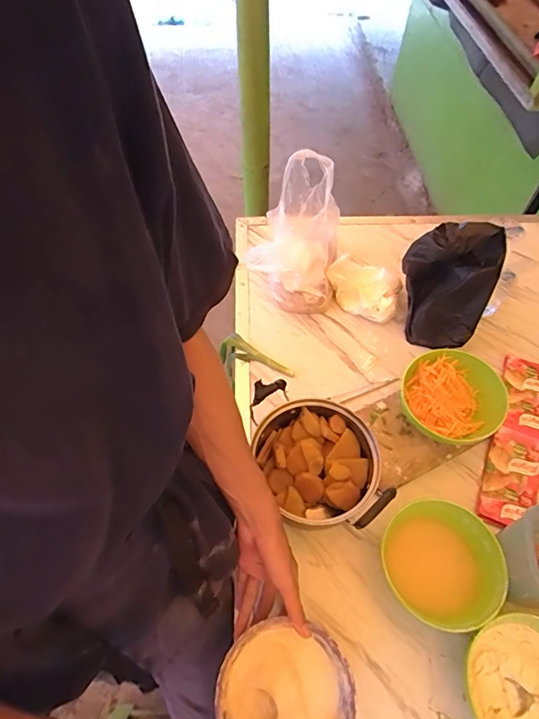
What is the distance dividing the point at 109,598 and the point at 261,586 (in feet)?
0.66

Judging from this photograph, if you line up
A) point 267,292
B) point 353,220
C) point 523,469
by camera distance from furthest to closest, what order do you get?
point 353,220 → point 267,292 → point 523,469

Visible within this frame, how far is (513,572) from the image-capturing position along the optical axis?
1.856 ft

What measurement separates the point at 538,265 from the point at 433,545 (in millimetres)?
671

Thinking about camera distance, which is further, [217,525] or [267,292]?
[267,292]

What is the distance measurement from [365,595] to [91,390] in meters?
0.51

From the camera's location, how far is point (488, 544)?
586mm

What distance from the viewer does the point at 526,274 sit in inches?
37.39

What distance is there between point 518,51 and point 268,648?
1.41m

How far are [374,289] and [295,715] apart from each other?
0.65m

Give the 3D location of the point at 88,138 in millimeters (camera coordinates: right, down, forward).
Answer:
(-81, -99, 204)

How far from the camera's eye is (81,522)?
308 mm

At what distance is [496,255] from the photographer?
73.1cm

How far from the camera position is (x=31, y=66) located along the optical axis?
17.9cm

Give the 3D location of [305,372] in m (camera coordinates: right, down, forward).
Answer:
(0.063, 0.022, 0.798)

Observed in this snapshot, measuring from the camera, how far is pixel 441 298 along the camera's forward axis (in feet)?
2.54

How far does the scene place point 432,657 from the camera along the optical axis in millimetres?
580

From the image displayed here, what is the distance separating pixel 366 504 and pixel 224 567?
0.20 meters

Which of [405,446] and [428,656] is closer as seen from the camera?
[428,656]

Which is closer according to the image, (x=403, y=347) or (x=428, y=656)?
(x=428, y=656)

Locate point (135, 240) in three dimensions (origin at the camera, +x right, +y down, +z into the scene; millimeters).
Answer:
(-74, -65, 250)

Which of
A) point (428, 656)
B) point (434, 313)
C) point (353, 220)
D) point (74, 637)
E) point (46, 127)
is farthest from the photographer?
point (353, 220)

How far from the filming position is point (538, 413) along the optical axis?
2.454 feet
